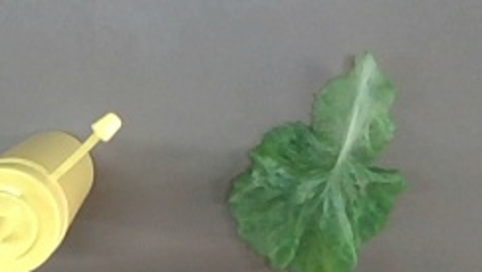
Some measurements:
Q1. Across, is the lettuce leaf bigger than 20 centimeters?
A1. nope

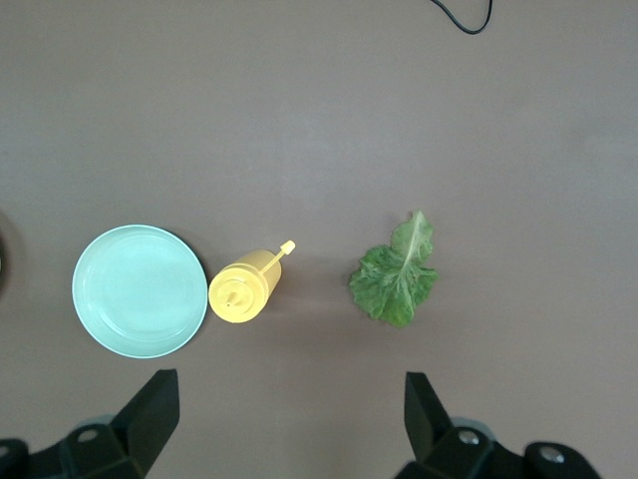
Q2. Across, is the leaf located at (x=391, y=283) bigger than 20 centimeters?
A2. nope

